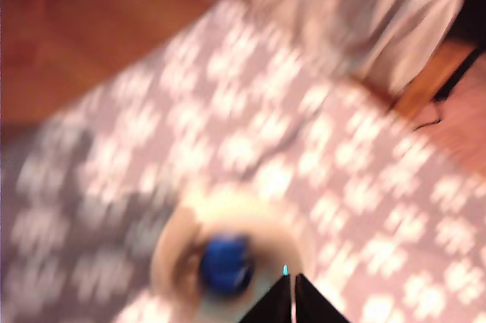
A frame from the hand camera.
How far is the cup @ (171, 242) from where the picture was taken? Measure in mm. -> 207
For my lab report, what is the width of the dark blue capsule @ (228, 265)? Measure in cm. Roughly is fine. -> 3
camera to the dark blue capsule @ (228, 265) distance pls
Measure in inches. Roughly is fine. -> 9
